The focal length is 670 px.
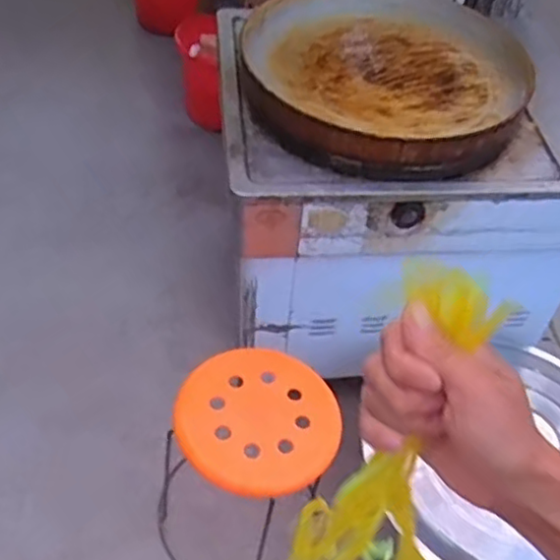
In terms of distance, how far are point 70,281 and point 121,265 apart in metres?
0.137

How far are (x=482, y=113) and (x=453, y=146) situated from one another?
6.44 inches

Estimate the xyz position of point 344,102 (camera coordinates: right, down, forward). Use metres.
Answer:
(0.120, -0.326, 1.245)

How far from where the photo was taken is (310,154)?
1180mm

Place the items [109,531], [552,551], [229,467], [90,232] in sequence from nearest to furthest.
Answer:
[552,551]
[229,467]
[109,531]
[90,232]

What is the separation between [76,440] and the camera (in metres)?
1.494

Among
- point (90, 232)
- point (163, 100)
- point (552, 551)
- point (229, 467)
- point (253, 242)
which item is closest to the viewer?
point (552, 551)

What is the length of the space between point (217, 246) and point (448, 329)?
5.141 ft

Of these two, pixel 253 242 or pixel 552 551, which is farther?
pixel 253 242

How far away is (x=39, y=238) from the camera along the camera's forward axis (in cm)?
175.0

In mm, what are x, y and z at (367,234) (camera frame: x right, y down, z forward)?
(156, -80, 1187)

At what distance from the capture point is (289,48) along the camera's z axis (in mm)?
1323

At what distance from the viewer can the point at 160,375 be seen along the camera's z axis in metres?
1.708

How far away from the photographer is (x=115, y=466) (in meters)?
1.473

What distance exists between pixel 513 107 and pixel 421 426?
102.6 centimetres

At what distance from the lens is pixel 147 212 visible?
182.1cm

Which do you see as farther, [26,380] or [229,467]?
[26,380]

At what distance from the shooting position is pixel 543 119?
131.7 cm

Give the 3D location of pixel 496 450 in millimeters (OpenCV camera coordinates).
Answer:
(111, 88, 337)

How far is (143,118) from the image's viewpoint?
2.533 m

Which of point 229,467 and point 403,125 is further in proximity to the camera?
point 403,125

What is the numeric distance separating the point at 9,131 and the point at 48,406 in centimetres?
136.4

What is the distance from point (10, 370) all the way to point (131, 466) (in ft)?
1.190
